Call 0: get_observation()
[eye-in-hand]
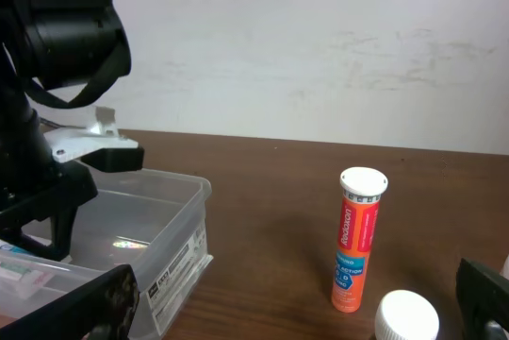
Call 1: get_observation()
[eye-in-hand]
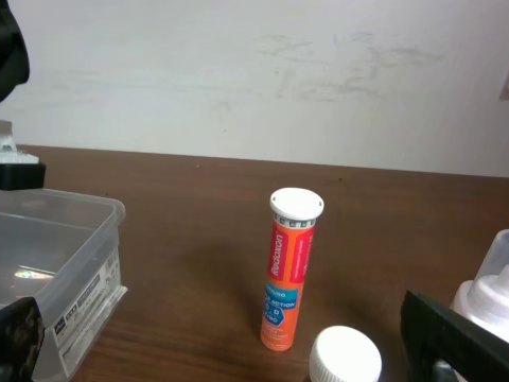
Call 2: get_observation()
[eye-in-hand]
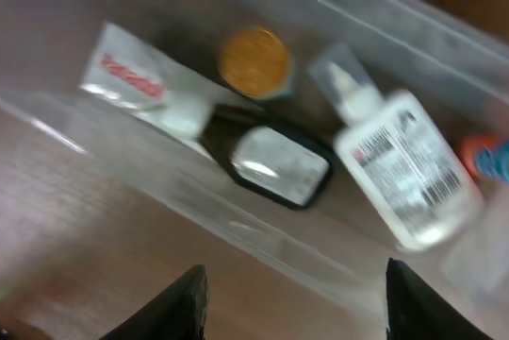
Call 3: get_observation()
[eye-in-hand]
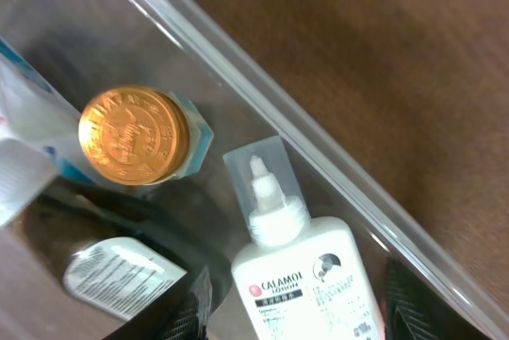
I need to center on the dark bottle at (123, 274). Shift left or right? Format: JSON {"value": "left"}
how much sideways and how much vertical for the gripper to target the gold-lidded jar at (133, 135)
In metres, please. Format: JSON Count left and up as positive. {"left_m": 0.06, "up_m": 0.03}
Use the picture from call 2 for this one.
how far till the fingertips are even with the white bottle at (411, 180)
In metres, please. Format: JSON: {"value_m": 0.10}
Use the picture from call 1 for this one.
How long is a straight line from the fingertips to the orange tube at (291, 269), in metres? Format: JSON {"value_m": 0.16}
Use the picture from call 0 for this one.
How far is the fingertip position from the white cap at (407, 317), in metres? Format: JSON {"value_m": 0.09}
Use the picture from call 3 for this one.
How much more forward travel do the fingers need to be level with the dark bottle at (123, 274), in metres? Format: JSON {"value_m": 0.02}
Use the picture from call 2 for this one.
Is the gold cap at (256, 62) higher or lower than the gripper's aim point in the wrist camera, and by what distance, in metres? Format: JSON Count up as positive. {"up_m": 0.05}
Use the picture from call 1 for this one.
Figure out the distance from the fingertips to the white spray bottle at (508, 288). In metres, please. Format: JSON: {"value_m": 0.18}
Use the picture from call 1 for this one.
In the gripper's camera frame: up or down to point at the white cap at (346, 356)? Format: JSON {"value": "down"}
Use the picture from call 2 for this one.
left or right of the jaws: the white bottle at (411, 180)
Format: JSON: {"value": "right"}
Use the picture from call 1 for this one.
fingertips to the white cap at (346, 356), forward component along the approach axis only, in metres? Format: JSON {"value_m": 0.04}
